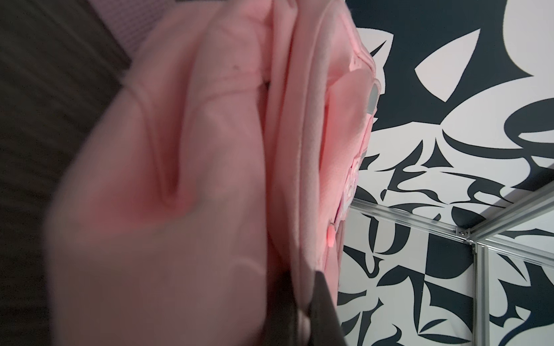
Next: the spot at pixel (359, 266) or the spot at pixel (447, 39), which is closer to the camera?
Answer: spot at pixel (447, 39)
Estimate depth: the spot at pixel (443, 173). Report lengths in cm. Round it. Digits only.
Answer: 51
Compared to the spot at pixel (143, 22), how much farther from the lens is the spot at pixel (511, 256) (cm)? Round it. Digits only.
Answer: 57
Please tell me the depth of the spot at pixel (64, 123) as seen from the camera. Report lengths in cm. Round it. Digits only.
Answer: 7
